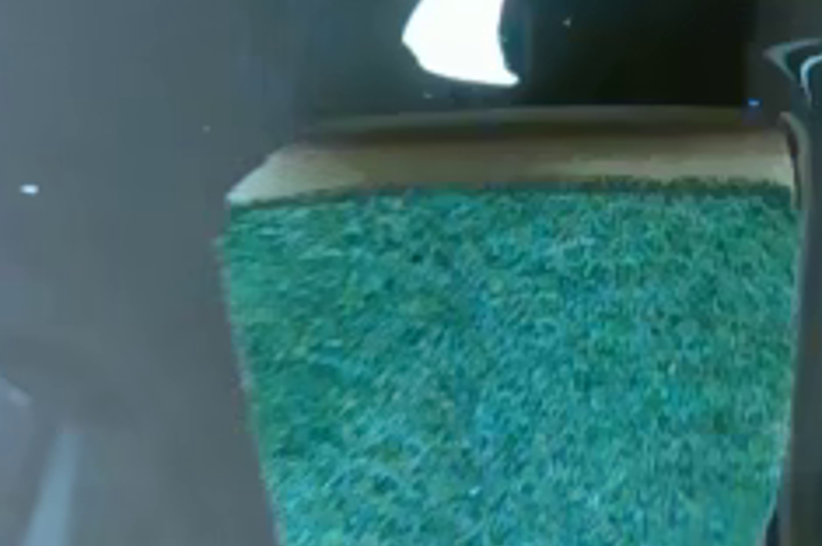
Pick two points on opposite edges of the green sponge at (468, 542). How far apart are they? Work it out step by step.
Real size ≈ 5.0 cm
Endpoints: (281, 542), (760, 542)
Apparent size = 760 - 281 = 479 px
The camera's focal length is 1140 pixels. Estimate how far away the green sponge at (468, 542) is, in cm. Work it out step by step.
Distance = focal length × real size / apparent size = 1140 × 5.0 / 479 = 11.9 cm
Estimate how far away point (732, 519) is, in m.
0.116
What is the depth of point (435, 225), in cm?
10.7
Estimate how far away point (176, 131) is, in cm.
13.3
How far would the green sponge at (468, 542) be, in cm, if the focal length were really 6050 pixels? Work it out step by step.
Distance = focal length × real size / apparent size = 6050 × 5.0 / 479 = 63.2 cm
